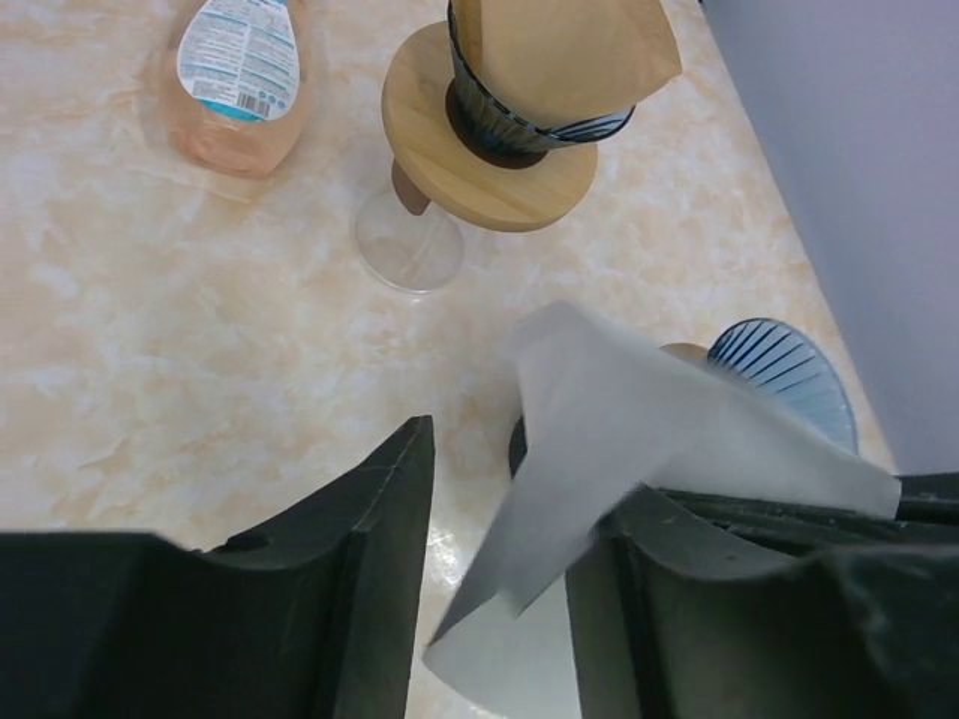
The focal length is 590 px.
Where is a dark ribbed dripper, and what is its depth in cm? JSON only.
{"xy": [788, 375], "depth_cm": 28.6}
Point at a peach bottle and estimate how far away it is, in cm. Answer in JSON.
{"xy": [233, 75], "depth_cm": 34.7}
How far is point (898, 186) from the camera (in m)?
0.575
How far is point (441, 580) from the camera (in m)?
0.372
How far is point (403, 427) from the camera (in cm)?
13.4
